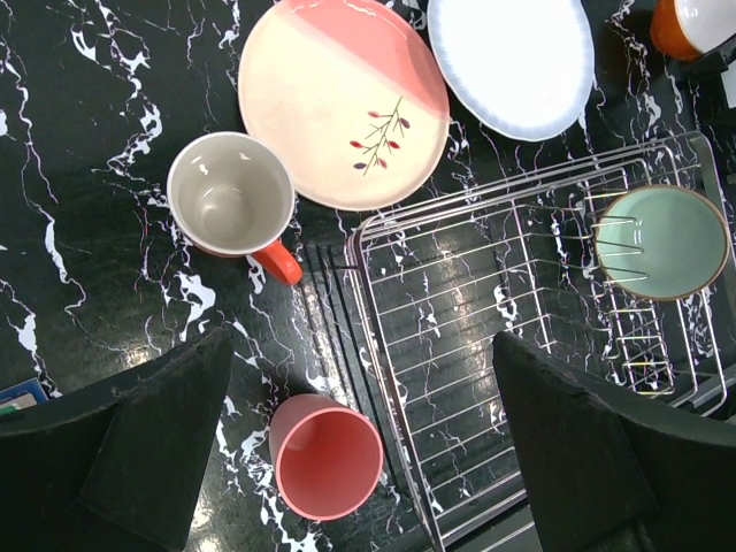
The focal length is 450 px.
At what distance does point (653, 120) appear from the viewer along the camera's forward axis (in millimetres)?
585

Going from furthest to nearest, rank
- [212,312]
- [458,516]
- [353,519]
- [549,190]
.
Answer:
[549,190] → [458,516] → [353,519] → [212,312]

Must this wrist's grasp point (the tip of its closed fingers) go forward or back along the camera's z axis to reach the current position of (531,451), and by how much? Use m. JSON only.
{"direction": "back", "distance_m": 0.034}

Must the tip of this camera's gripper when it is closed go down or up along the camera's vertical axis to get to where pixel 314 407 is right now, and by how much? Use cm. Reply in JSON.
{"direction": "down", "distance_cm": 7.3}

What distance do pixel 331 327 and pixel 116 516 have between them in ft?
1.13

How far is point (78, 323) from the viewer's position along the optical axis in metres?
0.35

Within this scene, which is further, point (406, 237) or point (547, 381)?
point (406, 237)

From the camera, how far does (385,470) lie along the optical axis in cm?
44.0

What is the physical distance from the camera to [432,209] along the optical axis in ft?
1.53

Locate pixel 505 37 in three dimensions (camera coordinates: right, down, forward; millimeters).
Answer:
(146, -262, 479)

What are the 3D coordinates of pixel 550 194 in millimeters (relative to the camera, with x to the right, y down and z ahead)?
(211, -99, 521)

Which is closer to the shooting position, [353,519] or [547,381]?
[547,381]

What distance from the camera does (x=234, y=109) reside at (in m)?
0.40

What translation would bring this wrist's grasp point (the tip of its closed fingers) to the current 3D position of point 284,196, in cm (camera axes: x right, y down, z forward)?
(-5.9, -7.9, 17.0)

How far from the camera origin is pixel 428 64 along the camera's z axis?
1.497 ft

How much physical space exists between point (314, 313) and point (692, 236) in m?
0.39

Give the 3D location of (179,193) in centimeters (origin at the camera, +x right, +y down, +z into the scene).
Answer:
(-13.2, -6.0, 31.1)

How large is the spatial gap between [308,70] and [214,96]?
0.09 m

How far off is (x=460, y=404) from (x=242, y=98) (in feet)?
1.20

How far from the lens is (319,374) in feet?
1.38

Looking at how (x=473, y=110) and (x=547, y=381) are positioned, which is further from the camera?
(x=473, y=110)

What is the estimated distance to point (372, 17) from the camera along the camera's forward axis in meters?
0.44

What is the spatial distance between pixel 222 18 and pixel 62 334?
300mm

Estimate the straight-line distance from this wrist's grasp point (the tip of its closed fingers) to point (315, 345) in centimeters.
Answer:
27.7

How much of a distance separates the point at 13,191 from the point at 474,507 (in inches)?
20.14

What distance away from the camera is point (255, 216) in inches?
14.86

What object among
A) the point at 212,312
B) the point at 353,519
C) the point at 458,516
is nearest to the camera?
the point at 212,312
